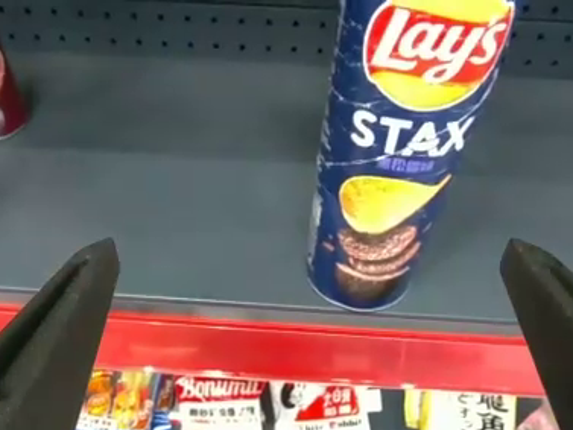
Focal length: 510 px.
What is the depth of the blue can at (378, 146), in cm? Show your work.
Real size: about 6.1 cm
Opposite edges: (322, 138), (458, 158)
Size in pixels = sqrt((458 - 322)^2 + (158 - 138)^2) = 137 px
Depth = focal length * real size / size in pixels = 510 * 6.1 / 137 = 22.7 cm
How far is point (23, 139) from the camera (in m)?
0.41
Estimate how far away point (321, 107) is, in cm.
44.5
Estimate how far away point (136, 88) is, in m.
0.46
